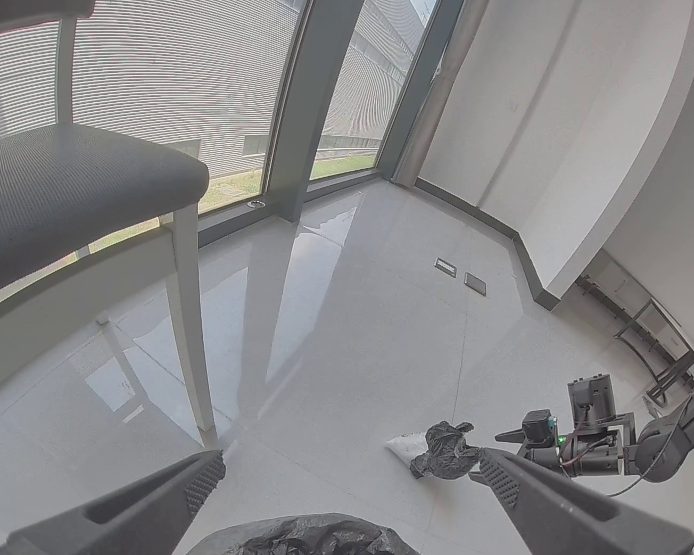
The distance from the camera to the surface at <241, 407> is 0.47 meters.
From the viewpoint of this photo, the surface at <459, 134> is 2.23 meters away.
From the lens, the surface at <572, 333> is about 1.29 meters away.
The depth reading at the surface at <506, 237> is 2.36 meters.
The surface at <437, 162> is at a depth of 2.40 meters.
